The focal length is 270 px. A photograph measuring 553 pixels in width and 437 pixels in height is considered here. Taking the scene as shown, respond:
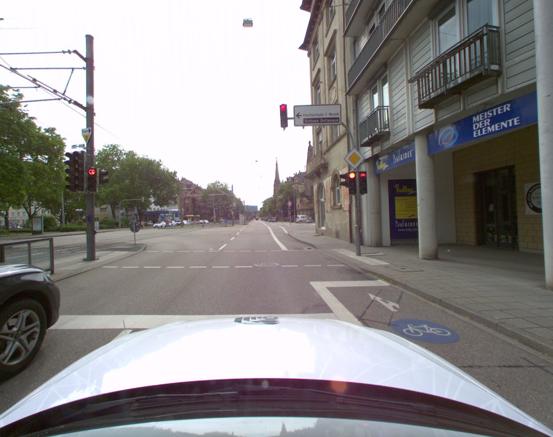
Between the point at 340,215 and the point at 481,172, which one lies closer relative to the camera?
the point at 481,172

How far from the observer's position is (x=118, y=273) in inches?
272

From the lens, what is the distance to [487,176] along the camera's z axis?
42.7ft

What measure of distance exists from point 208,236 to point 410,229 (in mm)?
15336

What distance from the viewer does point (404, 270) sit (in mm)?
7007

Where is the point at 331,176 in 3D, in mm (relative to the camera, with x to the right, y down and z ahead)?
(3266, -2525, 16899)

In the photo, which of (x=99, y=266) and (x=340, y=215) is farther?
(x=340, y=215)

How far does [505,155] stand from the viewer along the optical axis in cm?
1036

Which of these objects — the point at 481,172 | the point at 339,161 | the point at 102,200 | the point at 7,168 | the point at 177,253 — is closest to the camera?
the point at 177,253

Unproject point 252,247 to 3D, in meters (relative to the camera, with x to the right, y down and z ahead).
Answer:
(-1.30, 1.44, 13.58)

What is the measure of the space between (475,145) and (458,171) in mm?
1316

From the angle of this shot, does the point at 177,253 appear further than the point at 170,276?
Yes

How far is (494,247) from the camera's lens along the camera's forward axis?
1085cm

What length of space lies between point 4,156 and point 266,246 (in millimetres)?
30680

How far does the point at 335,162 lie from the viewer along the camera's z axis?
53.4ft

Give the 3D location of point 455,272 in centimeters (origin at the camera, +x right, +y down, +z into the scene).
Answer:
(405, 123, 664)

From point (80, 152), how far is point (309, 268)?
27.0 feet

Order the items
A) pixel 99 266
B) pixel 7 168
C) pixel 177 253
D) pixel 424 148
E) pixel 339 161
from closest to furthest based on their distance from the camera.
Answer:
pixel 99 266 → pixel 424 148 → pixel 177 253 → pixel 339 161 → pixel 7 168

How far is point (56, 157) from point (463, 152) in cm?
4507

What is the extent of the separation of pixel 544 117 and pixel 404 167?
24.9ft

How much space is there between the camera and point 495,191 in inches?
445

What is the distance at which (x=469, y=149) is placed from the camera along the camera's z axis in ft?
39.3

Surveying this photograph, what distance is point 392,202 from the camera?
503 inches
